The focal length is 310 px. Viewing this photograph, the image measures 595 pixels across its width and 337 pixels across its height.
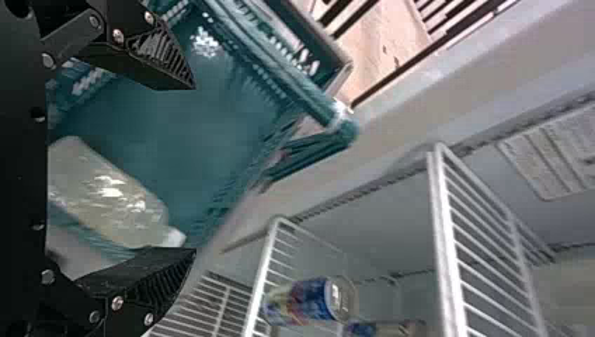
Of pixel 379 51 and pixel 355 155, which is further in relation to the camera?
pixel 379 51

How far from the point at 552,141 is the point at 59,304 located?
385 millimetres

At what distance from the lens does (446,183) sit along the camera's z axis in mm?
301

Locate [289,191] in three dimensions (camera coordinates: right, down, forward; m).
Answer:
(-0.018, 0.036, 0.443)

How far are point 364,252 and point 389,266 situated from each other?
0.07 meters

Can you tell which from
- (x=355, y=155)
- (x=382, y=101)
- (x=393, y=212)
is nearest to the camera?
(x=382, y=101)

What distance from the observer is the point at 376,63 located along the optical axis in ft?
5.44

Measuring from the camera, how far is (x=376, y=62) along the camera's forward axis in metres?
1.66

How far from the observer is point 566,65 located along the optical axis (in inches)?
9.32

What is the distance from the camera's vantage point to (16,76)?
7.2cm

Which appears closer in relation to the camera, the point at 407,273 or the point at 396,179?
the point at 396,179

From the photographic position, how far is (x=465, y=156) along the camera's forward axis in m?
0.33

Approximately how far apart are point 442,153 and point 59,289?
316 millimetres

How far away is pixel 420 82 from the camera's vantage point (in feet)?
0.92

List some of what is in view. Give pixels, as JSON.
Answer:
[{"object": "basket", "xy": [225, 106]}, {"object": "pale white-capped bottle", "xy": [105, 193]}]

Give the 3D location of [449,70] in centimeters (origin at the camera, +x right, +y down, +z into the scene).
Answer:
(12.6, -8.3, 26.0)

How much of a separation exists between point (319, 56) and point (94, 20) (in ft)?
0.67

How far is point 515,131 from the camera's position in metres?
0.29
